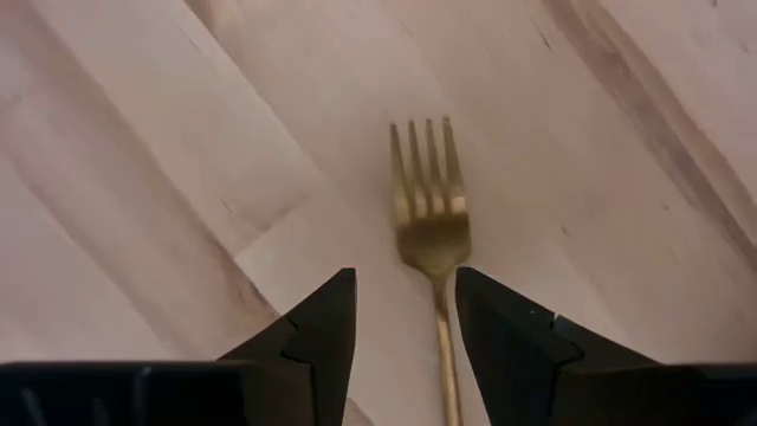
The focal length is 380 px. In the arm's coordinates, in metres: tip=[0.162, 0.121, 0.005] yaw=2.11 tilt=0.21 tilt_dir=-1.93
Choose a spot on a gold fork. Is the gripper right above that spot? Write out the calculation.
Gold fork: pixel (428, 238)
Going straight down, the gripper lands at: (414, 259)
Offset right in the image: about 0.004 m
Offset up in the image: about 0.007 m
Image right, in the arm's axes = (cos(yaw), sin(yaw)) = (cos(2.11), sin(2.11)) = (-0.513, 0.858)
Image up, in the arm's axes = (-sin(yaw), cos(yaw)) = (-0.858, -0.513)
Move = offset right * image right + offset up * image up = 0.004 * (-0.513, 0.858) + 0.007 * (-0.858, -0.513) = (-0.008, 0.000) m
Target = tip + move = (0.162, 0.121) + (-0.008, 0.000) = (0.154, 0.121) m
Length of the move = sqrt((-0.008)^2 + 0.000^2) = 0.008 m
Lined up (within 0.02 m)? 0.008 < 0.02, so yes
